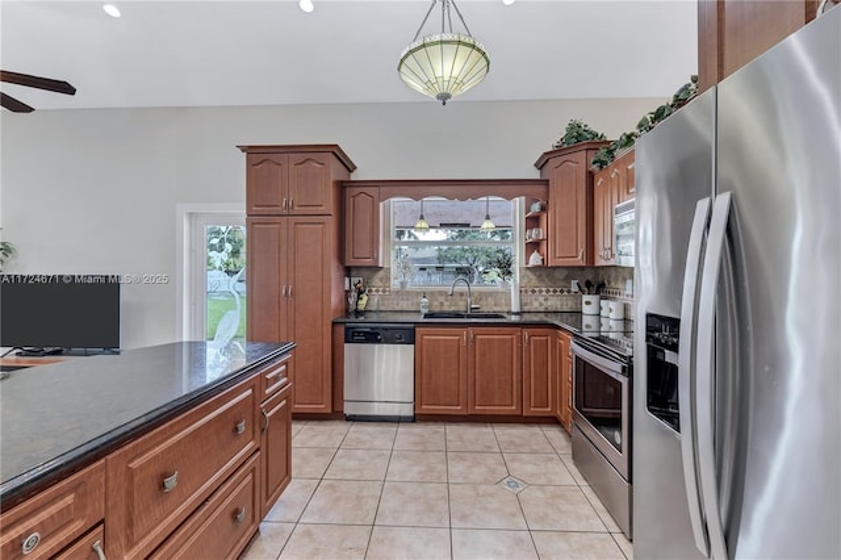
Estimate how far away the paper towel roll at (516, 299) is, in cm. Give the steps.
Endpoints: (514, 281), (515, 312)
True size ≈ 33.1 cm
Apparent size = √((515 - 514)² + (312 - 281)²) = 31 px
Focal length ≈ 380 px
Depth = focal length · true size / apparent size = 380 · 33.1 / 31 = 405.7 cm
